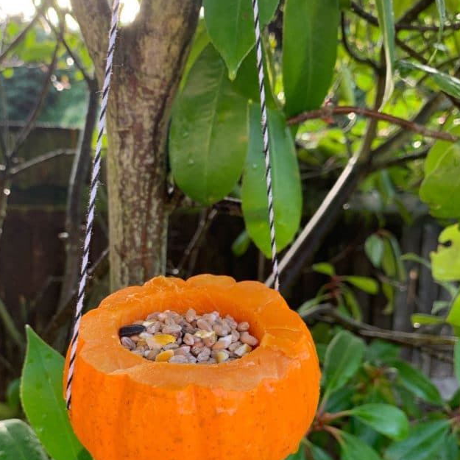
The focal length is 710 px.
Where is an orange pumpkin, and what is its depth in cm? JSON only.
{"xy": [194, 398], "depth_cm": 30.5}
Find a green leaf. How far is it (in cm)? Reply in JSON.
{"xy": [207, 132], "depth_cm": 40.2}
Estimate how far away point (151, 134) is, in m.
0.407
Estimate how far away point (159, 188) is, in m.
0.422
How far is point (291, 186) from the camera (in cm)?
41.4
